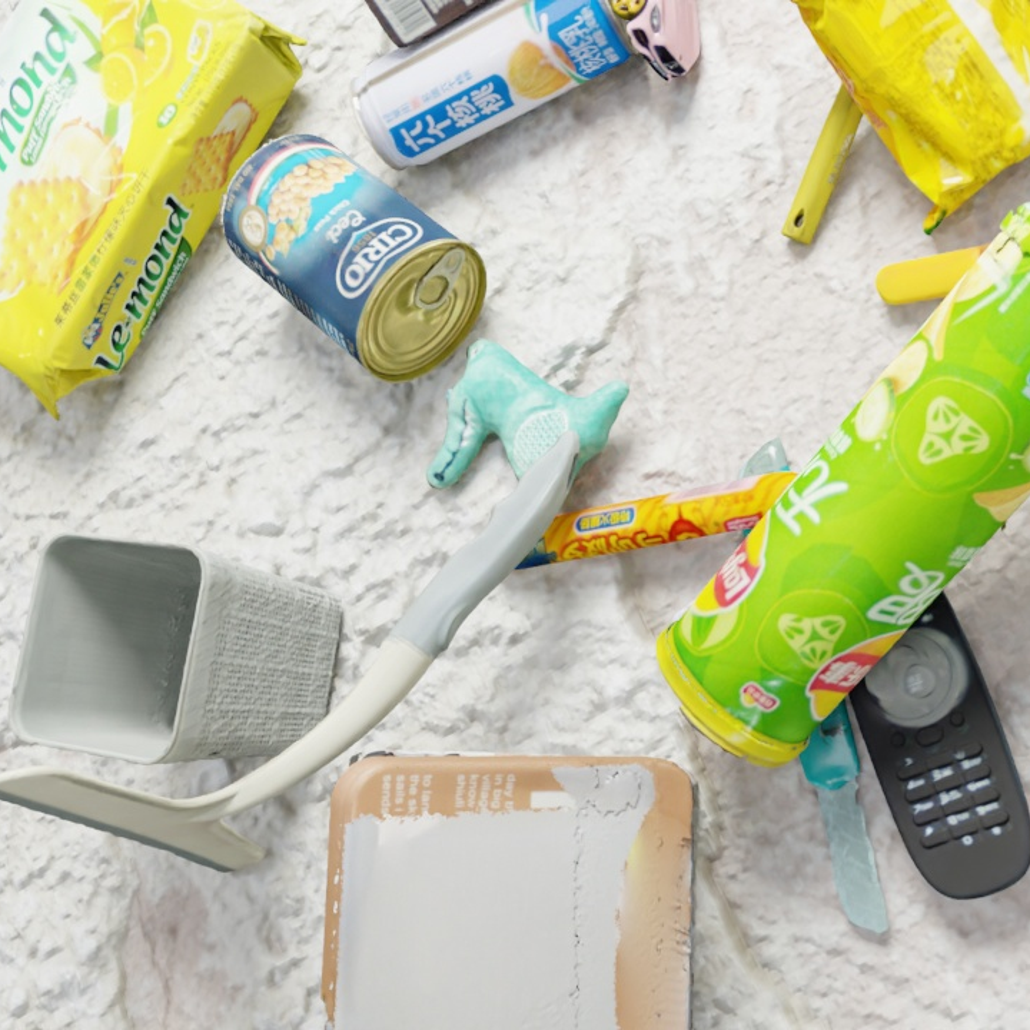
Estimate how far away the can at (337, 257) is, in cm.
62.6
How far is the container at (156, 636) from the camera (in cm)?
59.1
